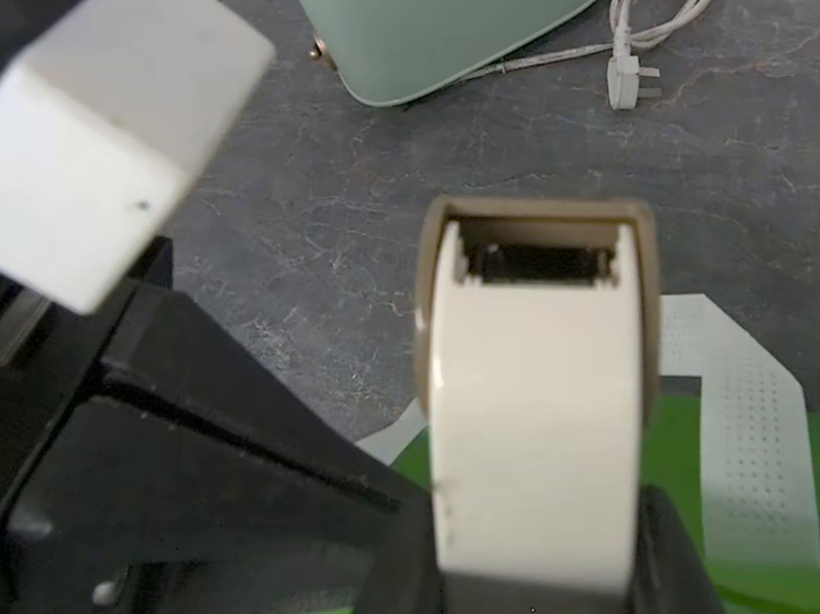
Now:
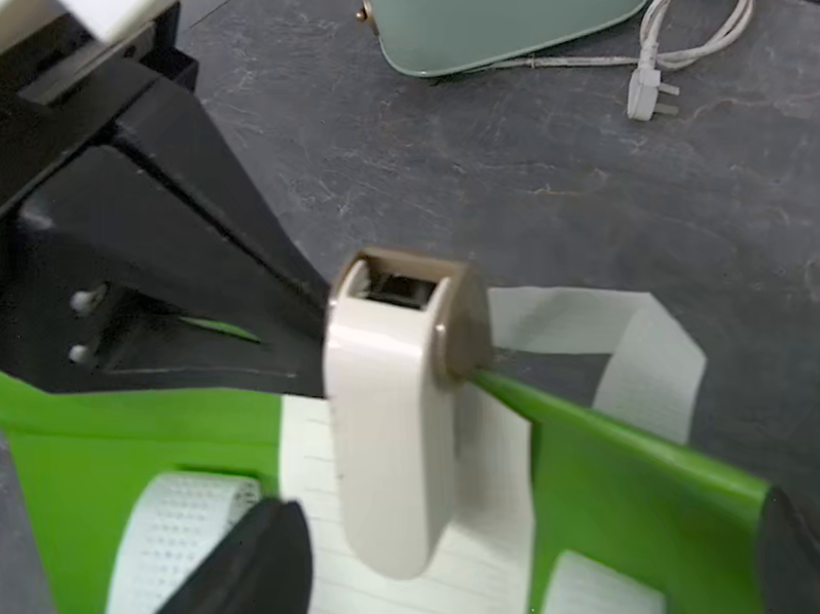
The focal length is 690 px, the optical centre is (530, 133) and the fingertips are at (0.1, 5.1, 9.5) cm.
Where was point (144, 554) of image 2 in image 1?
out of view
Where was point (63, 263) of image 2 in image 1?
[73, 561]
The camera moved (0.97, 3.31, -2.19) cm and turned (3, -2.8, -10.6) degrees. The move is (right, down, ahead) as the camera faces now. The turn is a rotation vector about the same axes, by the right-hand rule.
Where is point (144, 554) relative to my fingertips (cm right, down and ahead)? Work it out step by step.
Same point in image 1: out of view, so can't triangulate
Estimated depth ≈ 17.4 cm
Right of the camera ≈ -9.8 cm
Down from the camera ≈ 9.9 cm
From the fingertips = (right, down, depth) − fingertips = (-9.8, 9.9, 17.4) − (0.1, 5.1, 9.5) = (-9.9, 4.8, 7.9) cm
Would closing now pinch that exact spot? no
